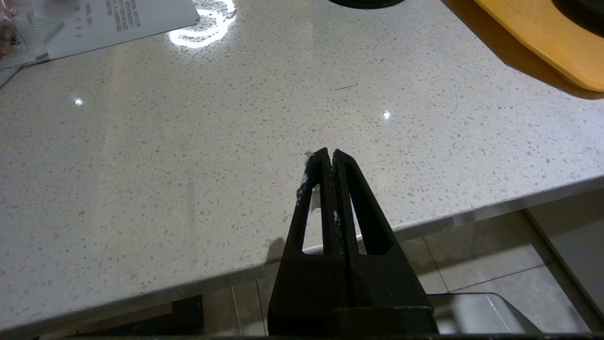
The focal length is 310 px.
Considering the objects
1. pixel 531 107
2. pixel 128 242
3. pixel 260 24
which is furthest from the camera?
pixel 260 24

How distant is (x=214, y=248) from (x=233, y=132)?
4.06 inches

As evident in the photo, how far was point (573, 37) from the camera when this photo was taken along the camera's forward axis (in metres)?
0.32

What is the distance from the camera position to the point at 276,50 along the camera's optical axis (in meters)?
0.32

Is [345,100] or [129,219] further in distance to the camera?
[345,100]

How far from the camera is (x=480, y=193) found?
23.2 centimetres

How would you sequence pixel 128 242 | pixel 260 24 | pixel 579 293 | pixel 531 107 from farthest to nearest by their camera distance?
pixel 579 293, pixel 260 24, pixel 531 107, pixel 128 242

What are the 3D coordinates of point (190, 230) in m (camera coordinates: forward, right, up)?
(0.226, -0.083, -0.042)

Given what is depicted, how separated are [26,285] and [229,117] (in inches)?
7.56

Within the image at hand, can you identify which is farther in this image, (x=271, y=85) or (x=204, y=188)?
(x=271, y=85)

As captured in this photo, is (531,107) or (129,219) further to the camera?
(531,107)

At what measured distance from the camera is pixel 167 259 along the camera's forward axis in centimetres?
21.5

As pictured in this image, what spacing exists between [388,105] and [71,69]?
326mm

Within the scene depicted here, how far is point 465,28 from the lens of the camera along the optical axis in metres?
0.34

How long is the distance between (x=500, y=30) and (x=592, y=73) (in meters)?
0.10

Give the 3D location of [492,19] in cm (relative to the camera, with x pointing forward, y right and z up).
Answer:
(34.6, 21.8, 17.7)

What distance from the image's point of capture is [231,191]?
0.24m

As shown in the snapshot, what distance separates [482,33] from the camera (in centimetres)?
33.2

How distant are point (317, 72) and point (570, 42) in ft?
0.89

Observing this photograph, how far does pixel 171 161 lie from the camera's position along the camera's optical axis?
0.840ft

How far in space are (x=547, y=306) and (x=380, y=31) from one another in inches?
42.71

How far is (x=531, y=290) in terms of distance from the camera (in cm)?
97.4

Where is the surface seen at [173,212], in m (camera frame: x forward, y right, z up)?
(0.233, -0.099, -0.030)
